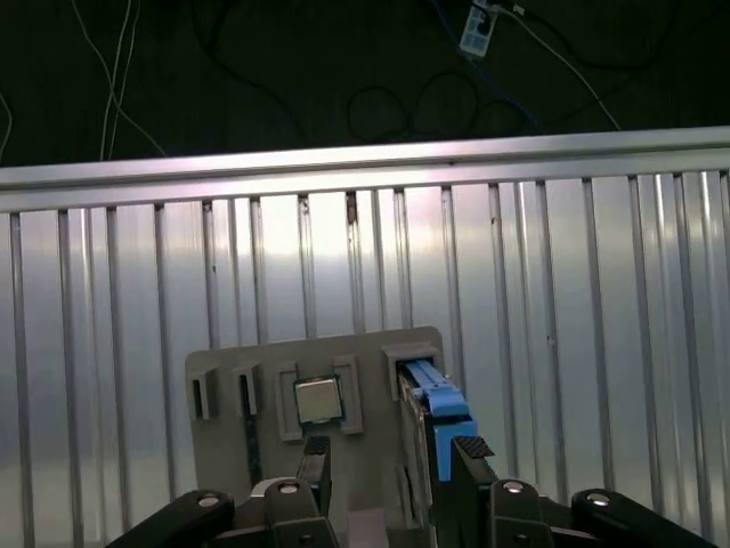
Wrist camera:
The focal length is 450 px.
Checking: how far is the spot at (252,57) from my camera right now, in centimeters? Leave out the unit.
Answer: 122.3
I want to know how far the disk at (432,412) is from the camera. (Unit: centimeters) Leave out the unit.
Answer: 20.9
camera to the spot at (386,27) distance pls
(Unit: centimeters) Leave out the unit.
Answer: 122.8
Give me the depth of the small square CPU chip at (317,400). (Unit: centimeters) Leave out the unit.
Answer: 35.0
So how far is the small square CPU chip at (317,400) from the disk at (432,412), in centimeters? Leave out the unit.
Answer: 15.9
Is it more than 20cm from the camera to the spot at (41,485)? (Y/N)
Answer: Y
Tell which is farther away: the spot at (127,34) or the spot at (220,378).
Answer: spot at (127,34)
